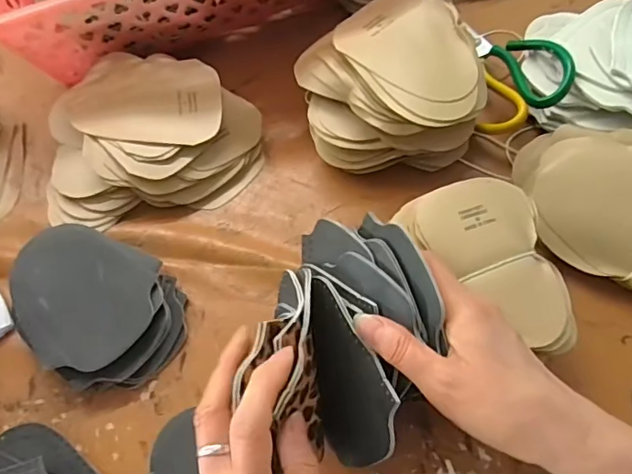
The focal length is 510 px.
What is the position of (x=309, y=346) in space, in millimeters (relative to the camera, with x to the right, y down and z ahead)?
(-4, 67, 313)

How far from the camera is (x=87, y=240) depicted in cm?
41.6

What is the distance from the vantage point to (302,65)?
47.4 centimetres

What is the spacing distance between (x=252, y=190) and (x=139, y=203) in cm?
10.2

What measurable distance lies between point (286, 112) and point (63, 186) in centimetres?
22.1

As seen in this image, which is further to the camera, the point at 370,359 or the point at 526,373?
the point at 370,359

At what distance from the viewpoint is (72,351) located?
1.254 feet

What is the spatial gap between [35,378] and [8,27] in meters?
0.29

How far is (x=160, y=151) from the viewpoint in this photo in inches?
17.76

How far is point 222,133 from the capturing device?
0.48 metres

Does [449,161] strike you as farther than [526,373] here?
Yes

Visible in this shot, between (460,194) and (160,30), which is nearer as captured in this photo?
(460,194)

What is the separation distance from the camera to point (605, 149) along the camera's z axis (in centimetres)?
43.7

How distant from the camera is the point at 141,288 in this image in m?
0.40

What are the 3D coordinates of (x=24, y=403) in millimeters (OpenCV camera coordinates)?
(-222, 127, 395)

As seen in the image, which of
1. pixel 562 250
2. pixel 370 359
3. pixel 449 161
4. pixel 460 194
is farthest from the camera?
pixel 449 161

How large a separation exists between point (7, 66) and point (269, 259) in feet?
1.20

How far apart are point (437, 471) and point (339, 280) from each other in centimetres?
16.1

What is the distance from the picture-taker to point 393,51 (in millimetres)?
433

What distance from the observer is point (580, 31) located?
0.49m

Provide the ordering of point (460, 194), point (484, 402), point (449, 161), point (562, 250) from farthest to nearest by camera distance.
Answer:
1. point (449, 161)
2. point (562, 250)
3. point (460, 194)
4. point (484, 402)

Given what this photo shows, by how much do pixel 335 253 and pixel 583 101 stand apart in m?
0.30

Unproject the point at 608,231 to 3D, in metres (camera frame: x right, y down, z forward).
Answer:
(0.243, -0.005, 0.421)
